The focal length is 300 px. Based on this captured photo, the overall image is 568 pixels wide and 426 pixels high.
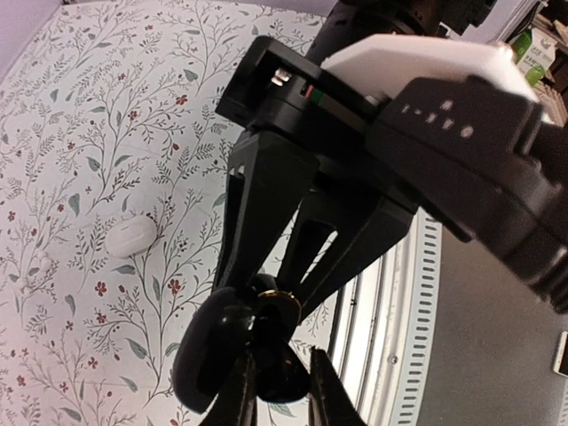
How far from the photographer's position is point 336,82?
9.3 cm

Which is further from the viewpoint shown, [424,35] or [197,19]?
[197,19]

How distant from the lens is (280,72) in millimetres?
92

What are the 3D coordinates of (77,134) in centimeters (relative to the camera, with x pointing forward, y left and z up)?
(37.3, 30.4, 11.1)

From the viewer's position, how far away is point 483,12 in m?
0.131

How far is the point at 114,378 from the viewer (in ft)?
0.916

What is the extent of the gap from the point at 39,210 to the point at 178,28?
0.379 m

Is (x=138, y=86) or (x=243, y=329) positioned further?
(x=138, y=86)

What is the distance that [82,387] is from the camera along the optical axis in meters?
0.269

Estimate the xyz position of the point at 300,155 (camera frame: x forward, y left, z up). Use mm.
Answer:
(93, -6, 16)

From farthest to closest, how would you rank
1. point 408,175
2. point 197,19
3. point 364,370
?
point 197,19 > point 364,370 > point 408,175

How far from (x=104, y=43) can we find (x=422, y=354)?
0.709 metres

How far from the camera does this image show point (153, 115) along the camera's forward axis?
391 mm

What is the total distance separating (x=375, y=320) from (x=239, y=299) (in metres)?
0.284

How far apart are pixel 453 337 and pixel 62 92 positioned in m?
0.700

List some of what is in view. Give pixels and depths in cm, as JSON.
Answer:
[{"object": "white oval pebble-shaped case", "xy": [130, 236], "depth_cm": 31.3}, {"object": "earbud", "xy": [284, 383], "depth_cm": 8.0}]

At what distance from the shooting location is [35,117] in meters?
0.378

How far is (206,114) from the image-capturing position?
397 millimetres
